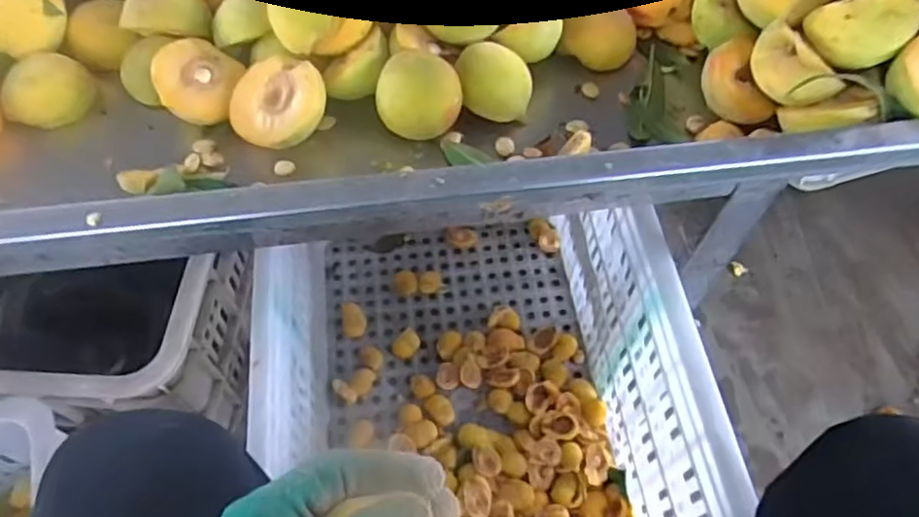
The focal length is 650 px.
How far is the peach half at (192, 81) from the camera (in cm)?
46.9
